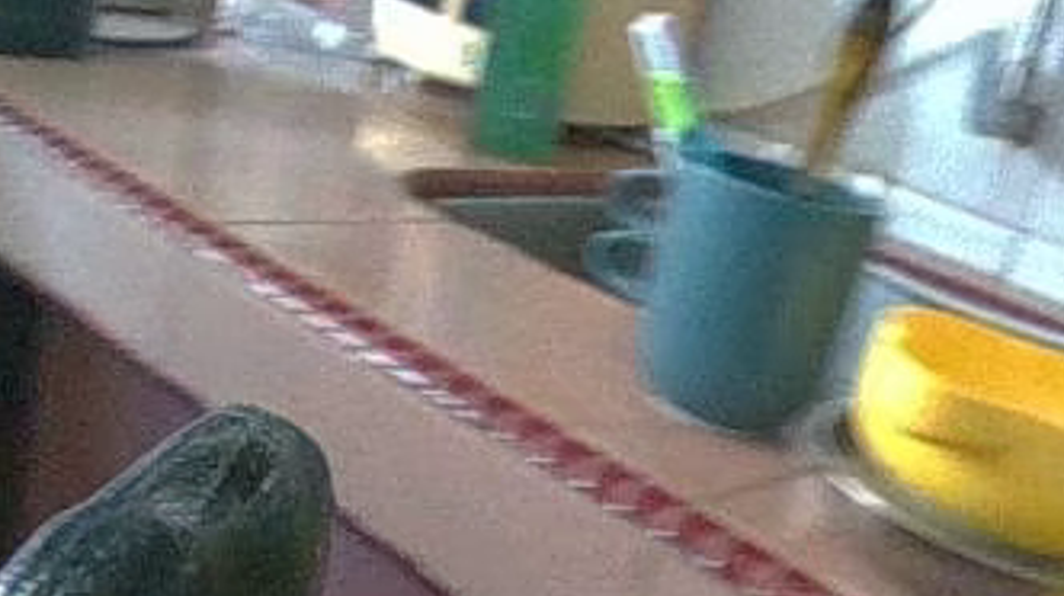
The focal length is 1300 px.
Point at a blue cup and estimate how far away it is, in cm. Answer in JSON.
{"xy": [735, 251], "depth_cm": 46.4}
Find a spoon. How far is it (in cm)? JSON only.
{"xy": [863, 40], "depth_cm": 40.4}
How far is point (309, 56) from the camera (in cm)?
103.4
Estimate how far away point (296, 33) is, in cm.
103.1
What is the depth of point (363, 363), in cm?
49.8
